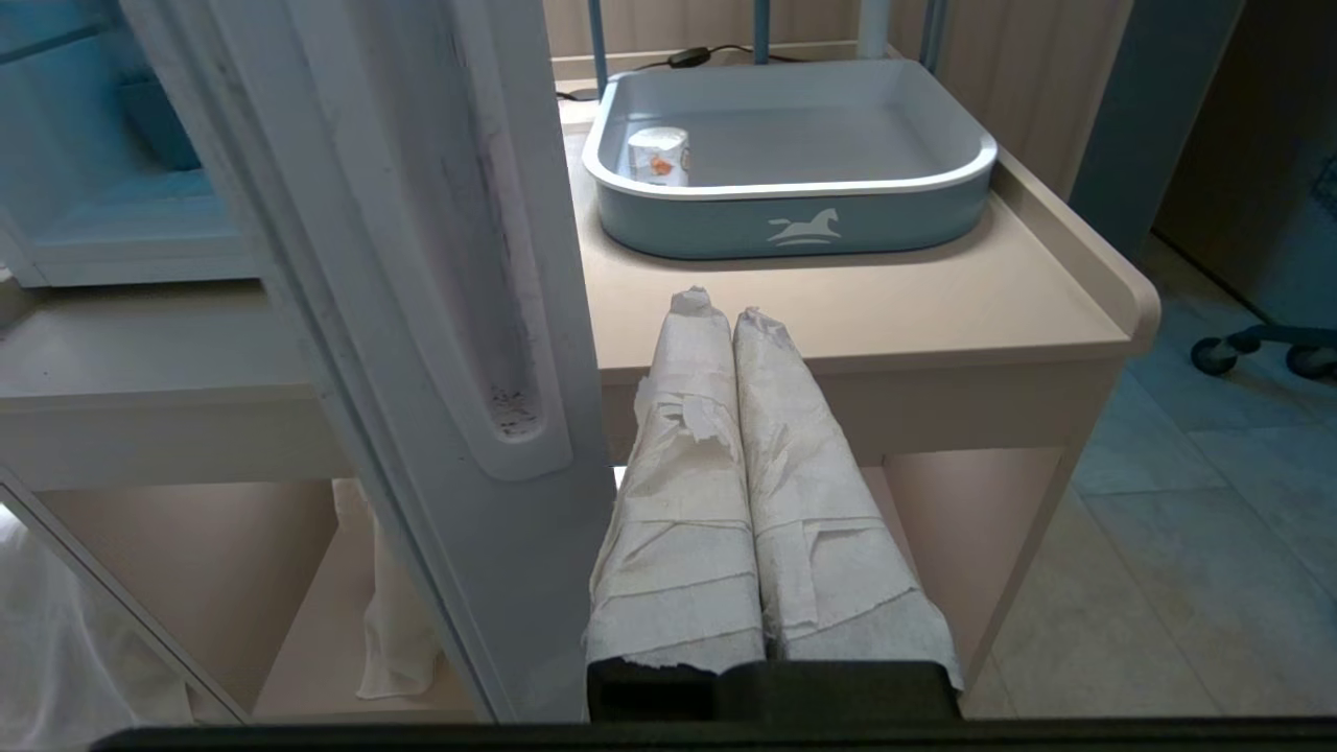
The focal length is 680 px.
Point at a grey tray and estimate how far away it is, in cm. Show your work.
Pixel: (793, 215)
Opposite edges: (587, 170), (997, 148)
Size in pixels = sqrt((997 - 587)**2 + (170 - 148)**2) = 411 px
Actual size ~ 33.1 cm
Depth = focal length * actual size / size in pixels = 680 * 33.1 / 411 = 54.8 cm
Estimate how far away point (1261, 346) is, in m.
1.622
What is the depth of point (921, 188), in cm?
50.6
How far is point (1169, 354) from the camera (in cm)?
169.7
